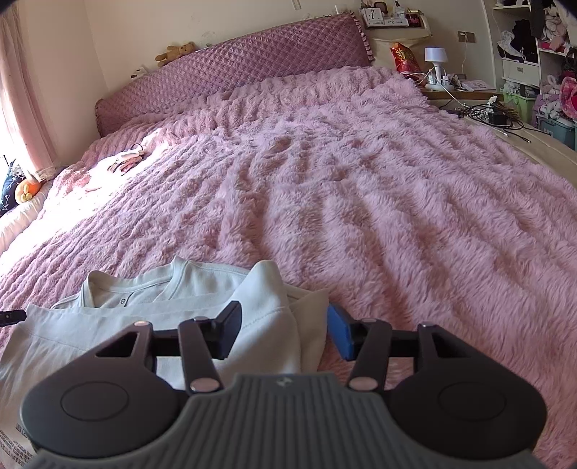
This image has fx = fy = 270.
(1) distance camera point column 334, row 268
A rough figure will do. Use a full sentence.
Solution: Point column 334, row 268 lies at roughly 25 centimeters from the camera.
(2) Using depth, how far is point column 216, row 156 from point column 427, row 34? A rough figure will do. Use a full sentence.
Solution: The direct distance between point column 216, row 156 and point column 427, row 34 works out to 156 centimeters.
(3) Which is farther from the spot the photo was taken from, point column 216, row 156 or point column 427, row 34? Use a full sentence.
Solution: Of point column 216, row 156 and point column 427, row 34, the more distant from the viewpoint is point column 427, row 34.
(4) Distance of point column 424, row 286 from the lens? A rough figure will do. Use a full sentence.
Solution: Along the camera's viewing axis, point column 424, row 286 is 20 centimeters out.
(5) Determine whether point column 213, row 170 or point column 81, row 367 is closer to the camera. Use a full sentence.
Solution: Of point column 213, row 170 and point column 81, row 367, nearest the camera position is point column 81, row 367.
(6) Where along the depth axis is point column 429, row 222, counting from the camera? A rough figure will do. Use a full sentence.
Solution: Point column 429, row 222 appears at a camera distance of 27 centimeters.
